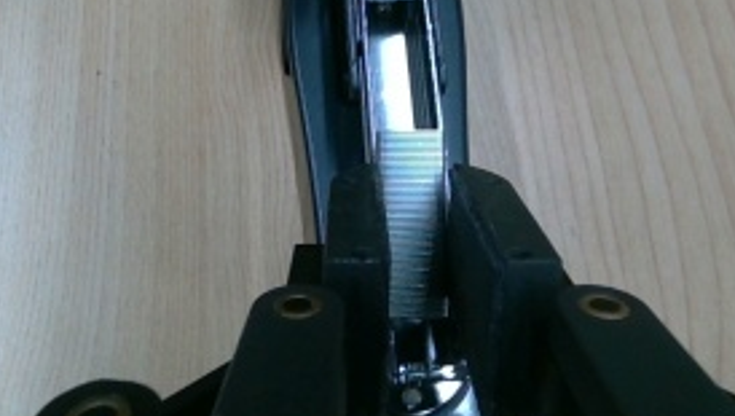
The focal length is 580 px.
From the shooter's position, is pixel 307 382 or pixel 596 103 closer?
pixel 307 382

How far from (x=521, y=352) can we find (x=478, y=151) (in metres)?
0.098

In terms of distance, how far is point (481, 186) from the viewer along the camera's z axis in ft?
0.321

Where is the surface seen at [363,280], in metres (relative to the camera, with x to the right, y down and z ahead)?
(-0.001, 0.010, 0.079)

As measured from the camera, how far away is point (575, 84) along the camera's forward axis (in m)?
0.176

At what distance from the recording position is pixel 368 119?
0.117 m

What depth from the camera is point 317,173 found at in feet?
0.490

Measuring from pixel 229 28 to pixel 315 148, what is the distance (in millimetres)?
53

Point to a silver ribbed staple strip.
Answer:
(414, 210)

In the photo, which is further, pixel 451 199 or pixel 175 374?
pixel 175 374

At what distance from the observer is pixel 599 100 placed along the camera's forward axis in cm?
17.6

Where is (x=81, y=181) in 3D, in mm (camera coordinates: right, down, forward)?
(-79, -8, 160)

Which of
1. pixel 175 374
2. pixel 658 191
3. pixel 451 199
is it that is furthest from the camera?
pixel 658 191

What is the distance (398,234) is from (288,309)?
3.8cm

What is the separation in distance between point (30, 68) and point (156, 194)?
5.5 cm

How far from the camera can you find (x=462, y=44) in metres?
0.163

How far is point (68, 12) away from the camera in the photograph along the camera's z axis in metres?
0.171

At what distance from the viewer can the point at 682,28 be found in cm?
18.3
